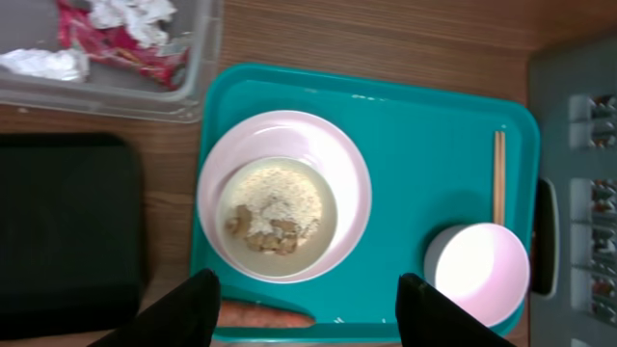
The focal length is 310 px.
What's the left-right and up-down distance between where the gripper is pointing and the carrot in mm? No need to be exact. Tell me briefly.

Translate 68 millimetres to the left and 209 millimetres down.

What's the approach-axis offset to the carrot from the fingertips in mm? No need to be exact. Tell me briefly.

Close to 162 millimetres.

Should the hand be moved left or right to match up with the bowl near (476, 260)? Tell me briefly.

right

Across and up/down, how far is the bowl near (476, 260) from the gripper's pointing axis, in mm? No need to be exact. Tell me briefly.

Go 208 millimetres to the right and 194 millimetres down.

